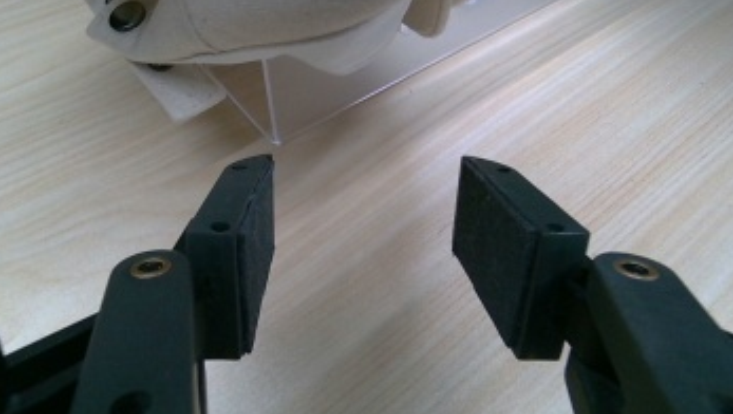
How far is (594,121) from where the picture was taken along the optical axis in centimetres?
20.6

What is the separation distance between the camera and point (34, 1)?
238 millimetres

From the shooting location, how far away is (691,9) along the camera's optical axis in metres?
0.26

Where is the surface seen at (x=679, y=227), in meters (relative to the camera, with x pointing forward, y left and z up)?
(0.177, -0.115, -0.007)

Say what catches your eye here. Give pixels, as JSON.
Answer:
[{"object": "clear stand", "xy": [332, 89]}]

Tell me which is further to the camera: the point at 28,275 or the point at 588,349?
the point at 28,275

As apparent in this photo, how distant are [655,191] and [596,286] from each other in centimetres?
13.7

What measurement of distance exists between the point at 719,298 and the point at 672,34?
6.11 inches

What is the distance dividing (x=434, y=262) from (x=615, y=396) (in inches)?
3.63

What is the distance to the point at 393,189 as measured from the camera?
0.18 metres

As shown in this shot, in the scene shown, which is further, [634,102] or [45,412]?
[634,102]

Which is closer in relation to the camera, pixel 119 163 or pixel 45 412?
pixel 45 412

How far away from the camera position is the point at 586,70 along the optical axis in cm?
22.6

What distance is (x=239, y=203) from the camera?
87 millimetres

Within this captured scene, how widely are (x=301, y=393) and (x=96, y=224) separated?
97 mm

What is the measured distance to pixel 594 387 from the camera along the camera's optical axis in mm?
73

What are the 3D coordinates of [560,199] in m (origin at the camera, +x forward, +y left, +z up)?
(0.180, -0.074, 0.003)

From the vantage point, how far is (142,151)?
18.2cm
